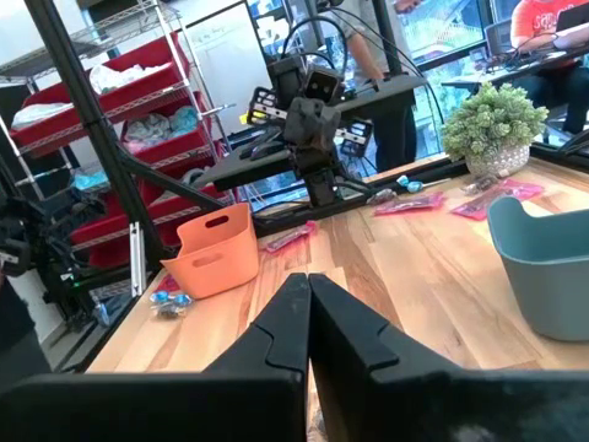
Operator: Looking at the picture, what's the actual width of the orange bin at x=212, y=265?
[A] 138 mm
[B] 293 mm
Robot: [A] 138 mm
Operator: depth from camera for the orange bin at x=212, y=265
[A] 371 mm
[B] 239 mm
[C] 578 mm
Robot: [C] 578 mm
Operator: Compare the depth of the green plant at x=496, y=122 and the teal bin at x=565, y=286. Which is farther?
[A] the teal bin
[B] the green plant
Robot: [B] the green plant
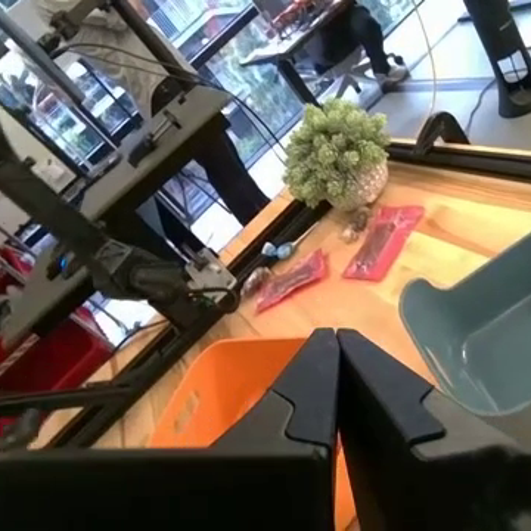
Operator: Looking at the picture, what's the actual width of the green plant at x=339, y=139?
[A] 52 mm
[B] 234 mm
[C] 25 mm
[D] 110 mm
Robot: [D] 110 mm
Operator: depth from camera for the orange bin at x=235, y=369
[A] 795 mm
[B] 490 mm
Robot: [B] 490 mm
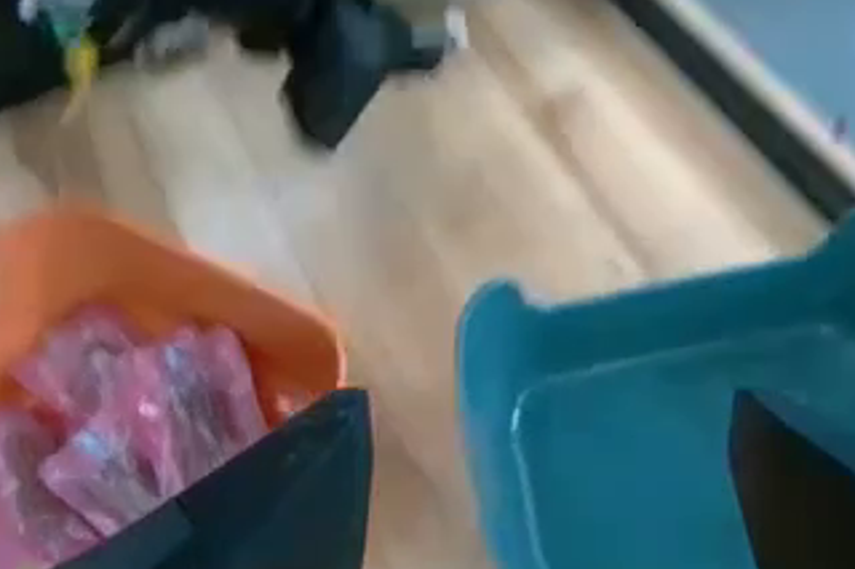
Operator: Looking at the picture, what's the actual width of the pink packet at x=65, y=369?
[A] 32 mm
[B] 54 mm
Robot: [B] 54 mm
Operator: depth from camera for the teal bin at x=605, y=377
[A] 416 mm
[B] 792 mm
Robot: [A] 416 mm
